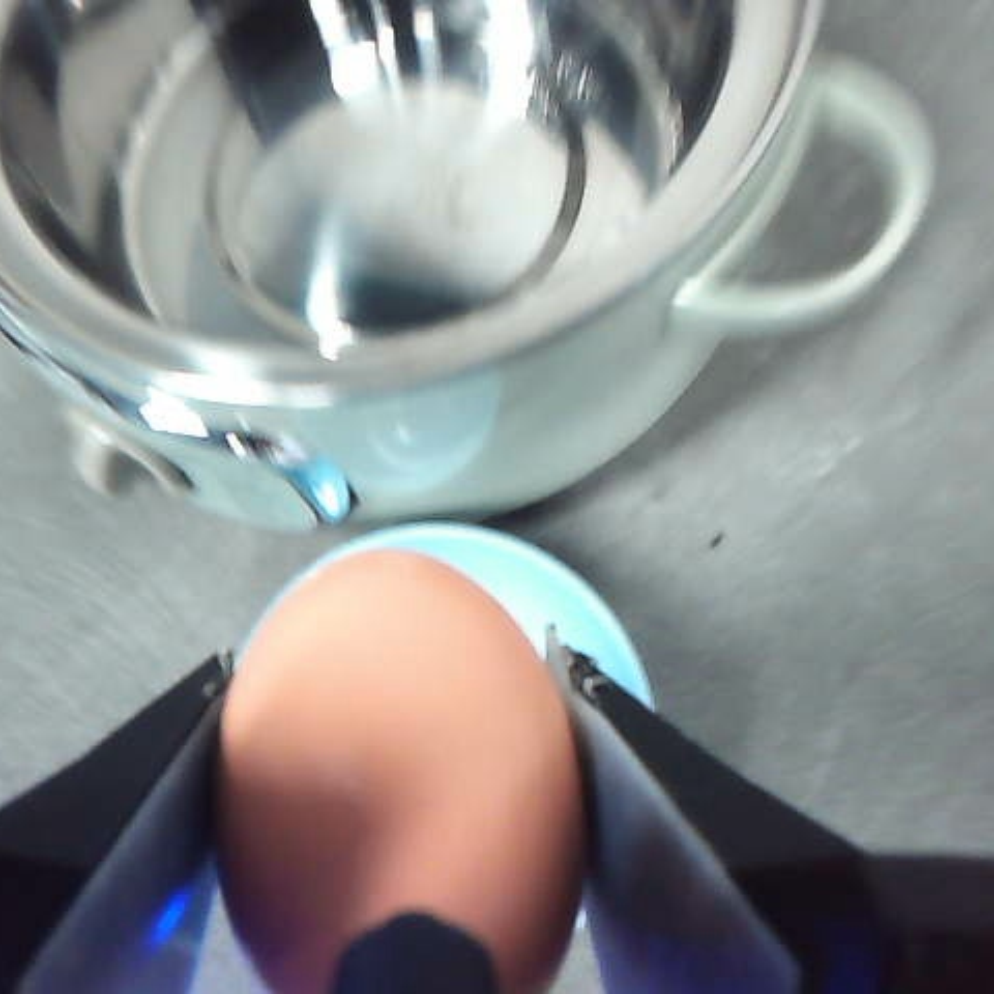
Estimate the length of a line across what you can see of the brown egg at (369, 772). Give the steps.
Actual size ≈ 4.1 cm
Edges: (220, 772), (578, 772)
Apparent size = 578 − 220 = 358 px
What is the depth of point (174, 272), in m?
0.312
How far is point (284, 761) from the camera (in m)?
0.100
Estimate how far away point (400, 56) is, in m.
0.342
